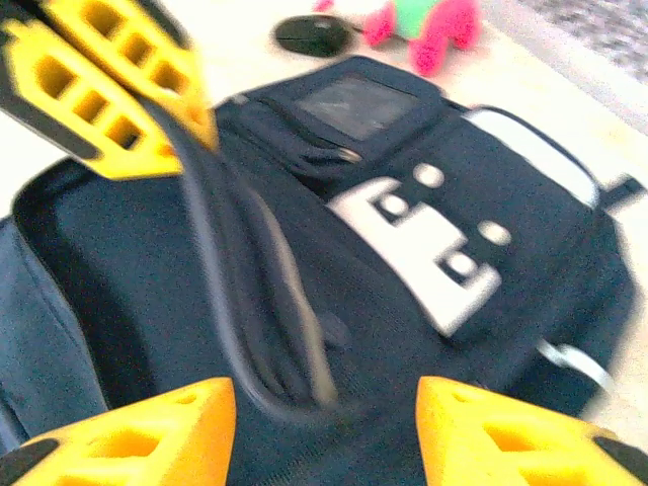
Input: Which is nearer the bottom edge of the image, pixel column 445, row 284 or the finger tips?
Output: The finger tips
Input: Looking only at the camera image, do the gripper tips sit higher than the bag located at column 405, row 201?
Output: No
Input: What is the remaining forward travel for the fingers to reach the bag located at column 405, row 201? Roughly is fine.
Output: ~19 centimeters
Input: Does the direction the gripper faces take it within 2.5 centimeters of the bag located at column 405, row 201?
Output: No
